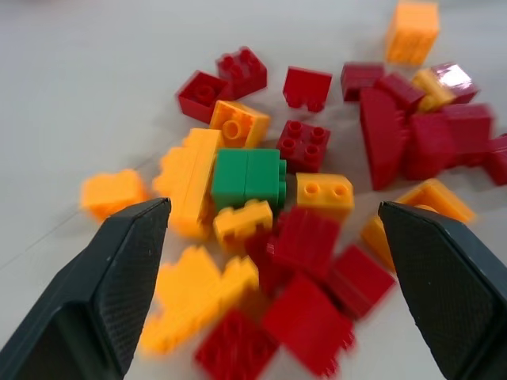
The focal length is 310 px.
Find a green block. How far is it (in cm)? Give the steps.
Pixel: (247, 174)
Edges: (213, 179), (284, 179)
Apparent size = 284 - 213 = 71 px
Real size ≈ 4.0 cm
Depth = focal length * real size / apparent size = 310 * 4.0 / 71 = 17.5 cm
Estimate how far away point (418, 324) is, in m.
0.08
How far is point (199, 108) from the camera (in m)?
0.22
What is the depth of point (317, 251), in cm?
15.1
